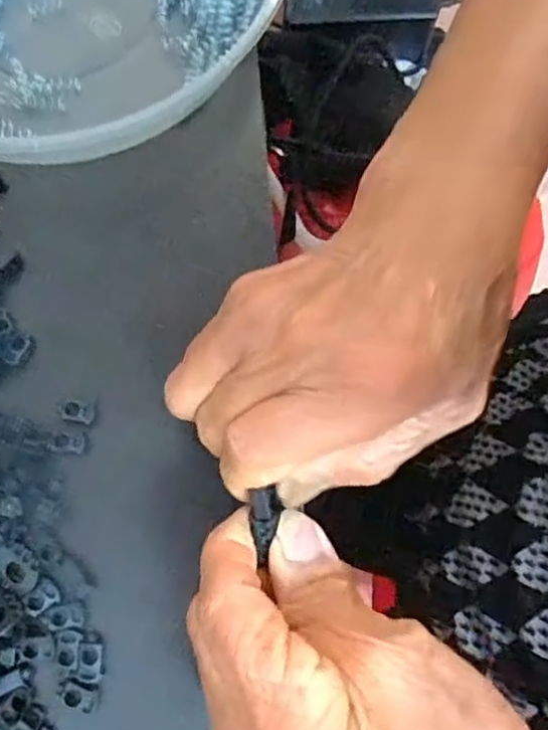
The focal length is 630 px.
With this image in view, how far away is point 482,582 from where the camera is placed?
306 millimetres

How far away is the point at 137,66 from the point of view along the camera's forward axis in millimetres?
307

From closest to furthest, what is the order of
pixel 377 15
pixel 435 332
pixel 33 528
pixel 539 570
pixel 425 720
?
pixel 425 720 < pixel 435 332 < pixel 33 528 < pixel 539 570 < pixel 377 15

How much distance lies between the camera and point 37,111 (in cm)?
29.1

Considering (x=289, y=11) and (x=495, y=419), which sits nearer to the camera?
(x=495, y=419)

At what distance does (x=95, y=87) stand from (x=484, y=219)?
0.199 m

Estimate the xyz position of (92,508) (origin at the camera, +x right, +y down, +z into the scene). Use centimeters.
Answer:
(-7.5, 5.8, 25.0)

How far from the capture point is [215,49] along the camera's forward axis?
0.304 meters

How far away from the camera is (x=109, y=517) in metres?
0.252

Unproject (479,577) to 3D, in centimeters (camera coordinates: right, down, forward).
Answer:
(8.8, 9.5, 30.8)

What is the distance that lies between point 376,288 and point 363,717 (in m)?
0.112

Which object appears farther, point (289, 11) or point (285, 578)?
point (289, 11)

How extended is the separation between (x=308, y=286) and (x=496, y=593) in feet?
0.597

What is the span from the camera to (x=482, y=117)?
0.770ft

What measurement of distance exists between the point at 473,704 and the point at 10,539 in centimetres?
16.2

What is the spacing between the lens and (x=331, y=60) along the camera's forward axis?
54.6cm

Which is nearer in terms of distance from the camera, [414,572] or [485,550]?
[485,550]

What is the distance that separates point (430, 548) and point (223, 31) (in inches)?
10.83

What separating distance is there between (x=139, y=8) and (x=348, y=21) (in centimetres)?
30.9

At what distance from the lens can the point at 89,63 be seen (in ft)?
0.991

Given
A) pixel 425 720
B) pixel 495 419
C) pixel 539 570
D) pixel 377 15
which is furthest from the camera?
pixel 377 15

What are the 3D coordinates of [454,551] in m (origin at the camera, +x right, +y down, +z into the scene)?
(0.082, 0.088, 0.323)

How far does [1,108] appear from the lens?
288mm
